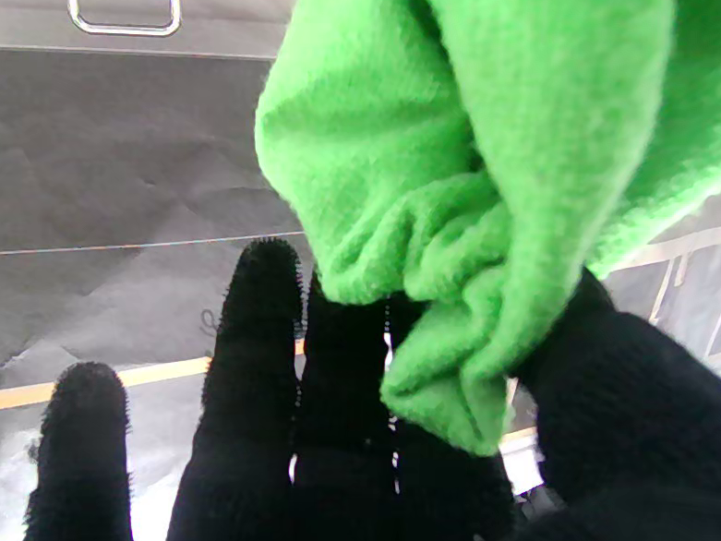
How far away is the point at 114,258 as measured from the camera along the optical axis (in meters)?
0.474

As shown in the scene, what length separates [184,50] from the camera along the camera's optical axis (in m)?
0.435

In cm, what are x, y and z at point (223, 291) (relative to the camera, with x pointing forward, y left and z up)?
(53.1, 14.6, -2.2)

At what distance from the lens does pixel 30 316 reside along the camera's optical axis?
46.4 cm

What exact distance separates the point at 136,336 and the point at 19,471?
0.621 feet

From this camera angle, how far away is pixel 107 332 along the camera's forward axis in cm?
49.5

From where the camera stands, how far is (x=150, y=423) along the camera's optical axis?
55.7cm

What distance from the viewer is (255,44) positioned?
0.454 meters

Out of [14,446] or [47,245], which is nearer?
[47,245]

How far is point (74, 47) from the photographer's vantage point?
0.407m

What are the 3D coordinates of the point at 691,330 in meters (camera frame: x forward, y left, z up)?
(1.083, -0.687, -0.126)

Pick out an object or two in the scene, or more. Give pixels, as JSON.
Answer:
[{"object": "towel", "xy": [496, 131]}]

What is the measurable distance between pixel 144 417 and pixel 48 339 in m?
0.138

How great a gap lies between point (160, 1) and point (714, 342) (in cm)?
128.7

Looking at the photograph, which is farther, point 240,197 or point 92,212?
point 240,197

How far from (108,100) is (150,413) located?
332 millimetres

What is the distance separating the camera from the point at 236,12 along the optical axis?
44.0 centimetres
